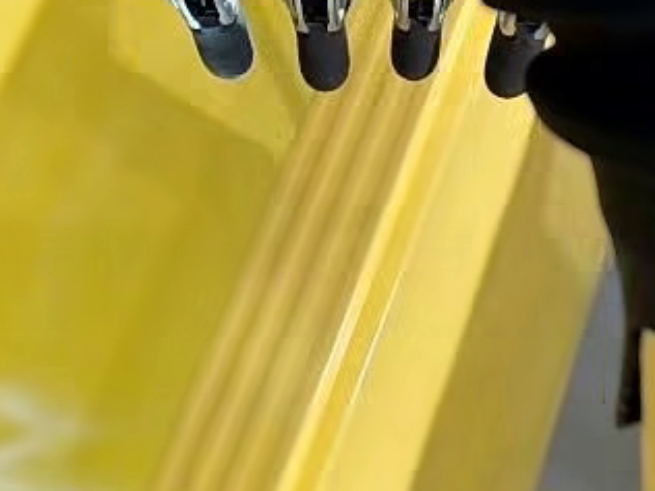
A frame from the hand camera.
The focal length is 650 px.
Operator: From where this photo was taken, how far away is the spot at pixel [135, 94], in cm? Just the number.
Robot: 44
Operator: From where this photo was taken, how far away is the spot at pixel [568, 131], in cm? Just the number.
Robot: 6
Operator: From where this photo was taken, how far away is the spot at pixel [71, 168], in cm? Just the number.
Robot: 43
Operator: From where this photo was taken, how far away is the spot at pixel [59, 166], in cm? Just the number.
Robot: 42
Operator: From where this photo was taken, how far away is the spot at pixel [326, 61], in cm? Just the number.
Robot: 16
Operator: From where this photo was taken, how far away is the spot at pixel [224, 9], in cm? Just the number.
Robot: 15
